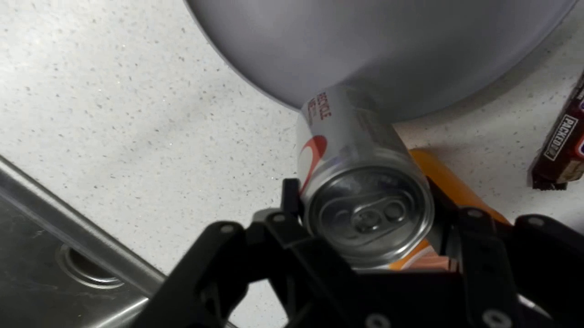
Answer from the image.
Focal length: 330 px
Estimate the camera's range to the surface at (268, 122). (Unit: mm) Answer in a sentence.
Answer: Seen from the camera, the surface at (268, 122) lies at a depth of 271 mm.
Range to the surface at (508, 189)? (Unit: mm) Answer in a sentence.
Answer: Relative to the camera, the surface at (508, 189) sits at a depth of 305 mm.
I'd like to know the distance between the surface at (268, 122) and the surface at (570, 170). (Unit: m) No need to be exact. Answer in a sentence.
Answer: As the crow flies, the surface at (268, 122) to the surface at (570, 170) is 0.24 m.
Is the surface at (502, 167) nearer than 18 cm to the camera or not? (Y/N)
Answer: N
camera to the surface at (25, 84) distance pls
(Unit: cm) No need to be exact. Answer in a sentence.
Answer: The distance between the lens and the surface at (25, 84) is 26 cm.
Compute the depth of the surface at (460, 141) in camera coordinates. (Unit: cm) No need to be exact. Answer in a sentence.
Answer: The depth of the surface at (460, 141) is 28 cm.
